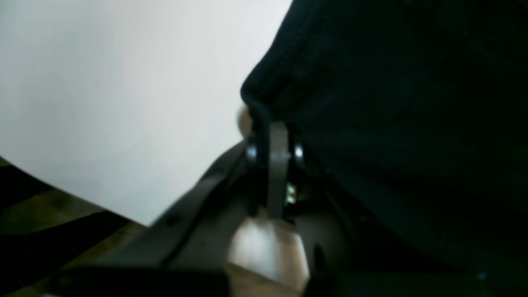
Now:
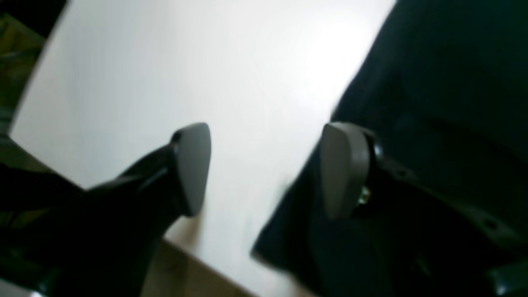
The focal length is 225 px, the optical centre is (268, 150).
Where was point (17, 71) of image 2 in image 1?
out of view
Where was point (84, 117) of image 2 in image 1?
out of view
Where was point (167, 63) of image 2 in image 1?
out of view
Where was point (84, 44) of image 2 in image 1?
out of view
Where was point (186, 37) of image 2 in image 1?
out of view
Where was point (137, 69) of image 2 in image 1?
out of view
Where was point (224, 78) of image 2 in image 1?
out of view
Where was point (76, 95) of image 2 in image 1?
out of view
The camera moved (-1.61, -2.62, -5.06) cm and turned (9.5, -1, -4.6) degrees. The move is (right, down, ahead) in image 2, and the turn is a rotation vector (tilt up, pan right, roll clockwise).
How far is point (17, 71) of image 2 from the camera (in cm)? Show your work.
In image 1: out of view, so can't triangulate
Depth ~ 108.9 cm
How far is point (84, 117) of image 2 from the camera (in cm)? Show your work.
In image 1: out of view, so can't triangulate
Depth ~ 21.3 cm
